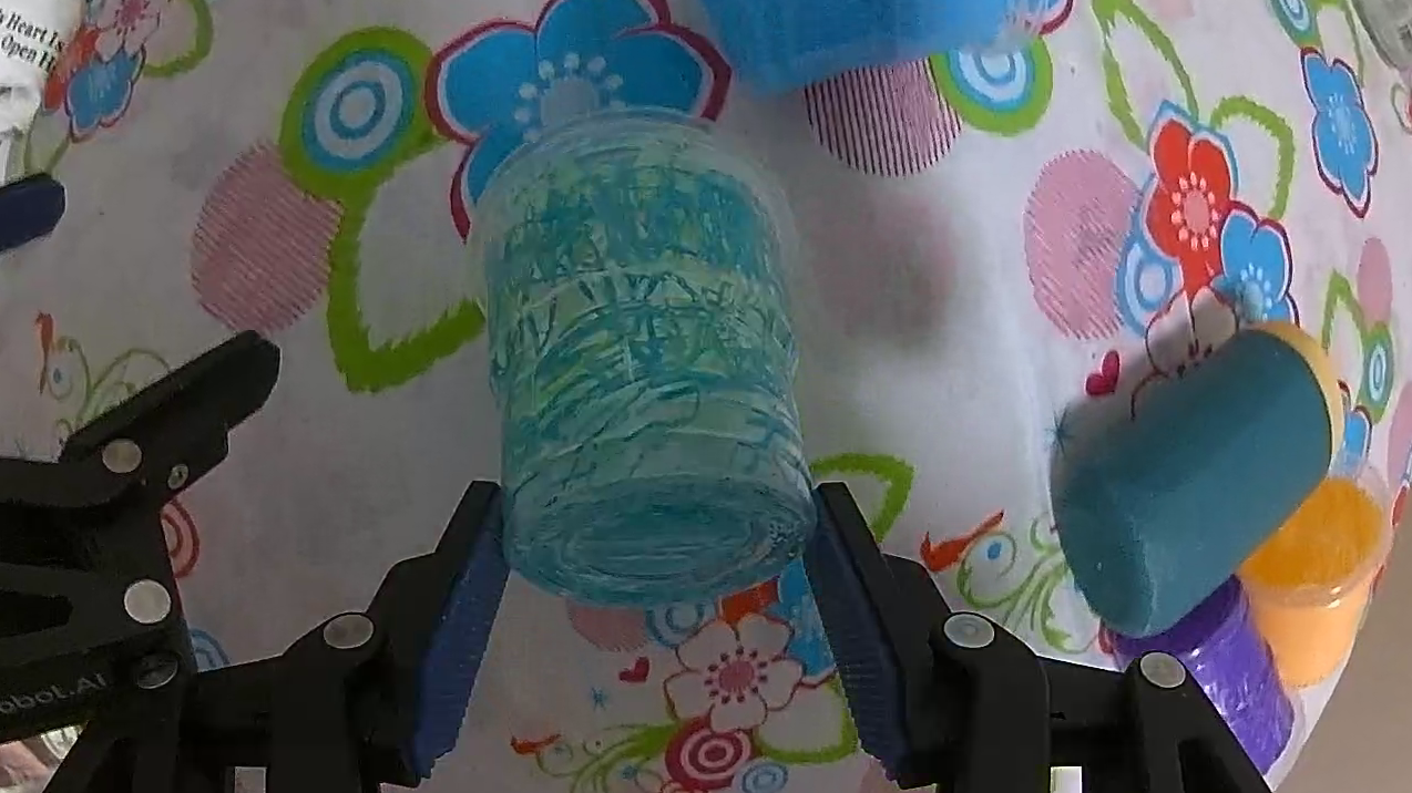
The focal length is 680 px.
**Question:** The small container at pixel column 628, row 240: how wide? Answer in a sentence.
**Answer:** The small container at pixel column 628, row 240 has a width of 5.3 centimeters.

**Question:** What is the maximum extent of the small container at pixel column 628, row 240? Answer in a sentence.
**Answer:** From one end to the other, the small container at pixel column 628, row 240 is roughly 9.2 centimeters.

